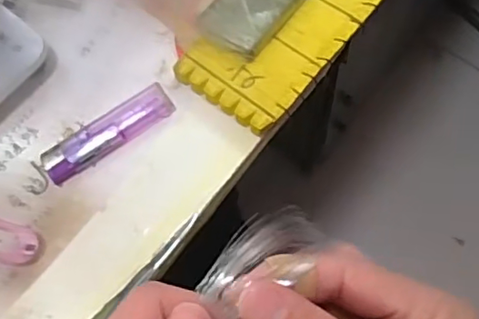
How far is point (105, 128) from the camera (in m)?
0.31
